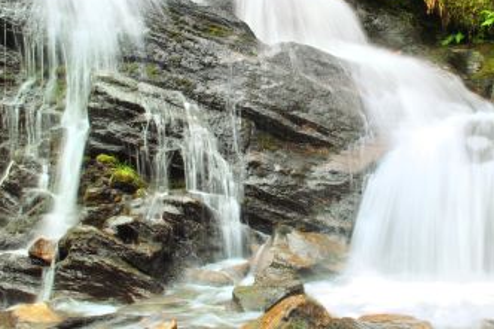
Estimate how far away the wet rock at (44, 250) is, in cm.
621.5
